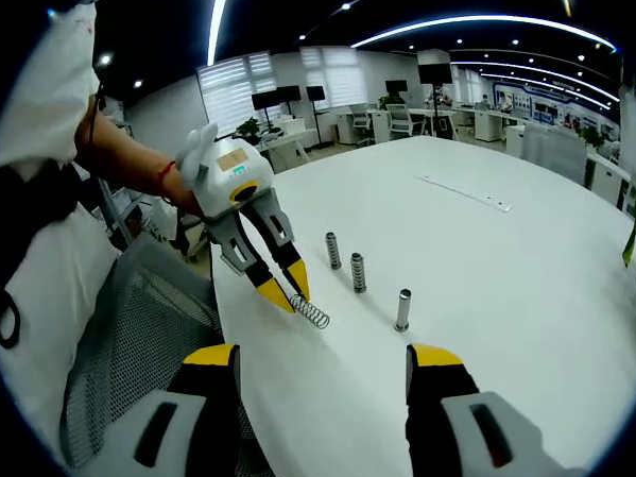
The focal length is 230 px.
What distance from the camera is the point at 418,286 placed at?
27.5 cm

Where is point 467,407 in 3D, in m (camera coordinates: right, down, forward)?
(0.046, 0.052, 0.042)

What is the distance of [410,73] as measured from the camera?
4.664 m

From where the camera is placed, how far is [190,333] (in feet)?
0.884

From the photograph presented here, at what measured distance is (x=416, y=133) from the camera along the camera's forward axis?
3.214m

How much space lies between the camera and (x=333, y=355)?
0.729ft

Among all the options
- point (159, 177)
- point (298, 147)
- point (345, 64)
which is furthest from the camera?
point (345, 64)

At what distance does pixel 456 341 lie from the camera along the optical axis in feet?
0.637

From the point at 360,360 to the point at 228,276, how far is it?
0.273 m

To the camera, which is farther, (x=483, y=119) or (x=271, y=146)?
(x=483, y=119)

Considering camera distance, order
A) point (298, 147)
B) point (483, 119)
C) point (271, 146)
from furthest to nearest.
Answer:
1. point (483, 119)
2. point (298, 147)
3. point (271, 146)

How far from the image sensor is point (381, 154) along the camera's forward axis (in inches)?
33.67

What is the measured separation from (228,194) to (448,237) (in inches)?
13.69

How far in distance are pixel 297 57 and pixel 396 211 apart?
5180 millimetres

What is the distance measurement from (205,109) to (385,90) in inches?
173.20

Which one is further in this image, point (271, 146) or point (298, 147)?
point (298, 147)

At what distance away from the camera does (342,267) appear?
1.123 feet

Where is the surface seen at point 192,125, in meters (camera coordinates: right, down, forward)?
(-2.551, -2.289, 3.606)

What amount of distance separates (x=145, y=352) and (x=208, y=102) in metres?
4.895

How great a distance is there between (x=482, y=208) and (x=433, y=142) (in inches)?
28.49

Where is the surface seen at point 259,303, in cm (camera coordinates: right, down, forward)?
(-8.6, 9.5, 31.2)

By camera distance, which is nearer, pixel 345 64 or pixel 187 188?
pixel 187 188

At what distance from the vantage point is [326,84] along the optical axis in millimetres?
4259
